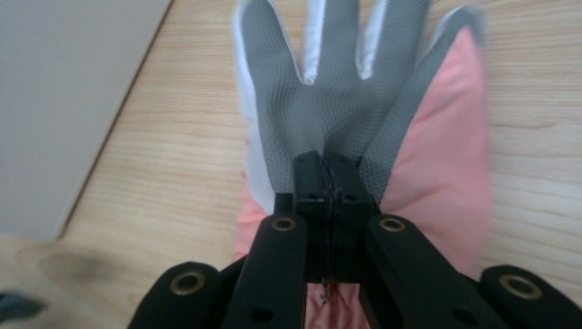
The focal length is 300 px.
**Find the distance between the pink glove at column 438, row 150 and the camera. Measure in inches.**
5.4 in.

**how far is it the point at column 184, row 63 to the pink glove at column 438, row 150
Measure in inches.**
7.9 in.

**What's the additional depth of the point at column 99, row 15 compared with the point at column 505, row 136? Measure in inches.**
3.0 in.

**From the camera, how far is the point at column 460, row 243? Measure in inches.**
4.6 in.

